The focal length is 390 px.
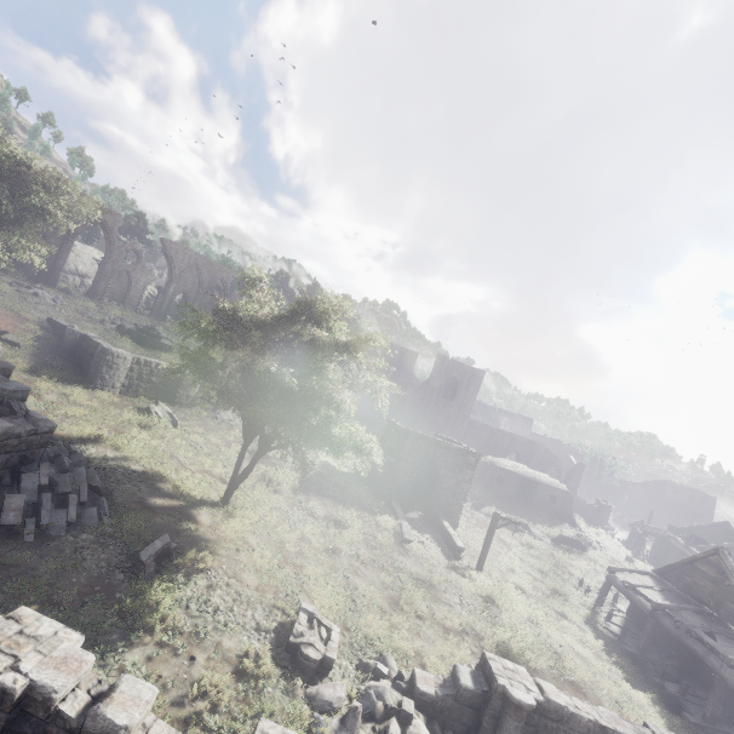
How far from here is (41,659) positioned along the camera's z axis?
6.14m

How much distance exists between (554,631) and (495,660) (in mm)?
9358

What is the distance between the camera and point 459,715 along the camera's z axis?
1031 cm

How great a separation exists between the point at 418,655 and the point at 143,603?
8.68 m

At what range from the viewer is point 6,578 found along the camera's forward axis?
885 cm

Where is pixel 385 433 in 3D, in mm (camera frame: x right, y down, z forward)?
(1394, 4920, 28943)

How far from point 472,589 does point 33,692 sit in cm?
1599

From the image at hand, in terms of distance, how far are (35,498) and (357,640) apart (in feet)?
33.6

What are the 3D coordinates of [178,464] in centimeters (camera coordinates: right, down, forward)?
(-864, 447, 1781)

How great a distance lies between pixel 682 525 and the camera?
70.3m

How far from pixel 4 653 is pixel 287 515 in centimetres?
1224

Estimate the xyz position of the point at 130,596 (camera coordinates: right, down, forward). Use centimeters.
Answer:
(-593, 575, 977)

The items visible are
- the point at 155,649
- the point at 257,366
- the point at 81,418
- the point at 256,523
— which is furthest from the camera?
the point at 81,418

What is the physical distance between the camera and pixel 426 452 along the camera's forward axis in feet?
84.2

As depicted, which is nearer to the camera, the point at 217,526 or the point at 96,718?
the point at 96,718

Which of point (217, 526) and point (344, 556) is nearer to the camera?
point (217, 526)

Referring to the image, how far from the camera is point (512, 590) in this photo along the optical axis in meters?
21.4

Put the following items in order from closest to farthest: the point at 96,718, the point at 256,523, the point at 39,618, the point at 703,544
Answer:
the point at 96,718, the point at 39,618, the point at 256,523, the point at 703,544

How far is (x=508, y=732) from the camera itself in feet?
32.1

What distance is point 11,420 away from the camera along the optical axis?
35.5 feet

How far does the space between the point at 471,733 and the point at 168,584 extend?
8.96 metres

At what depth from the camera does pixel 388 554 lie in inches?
707

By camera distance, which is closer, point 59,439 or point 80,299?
point 59,439
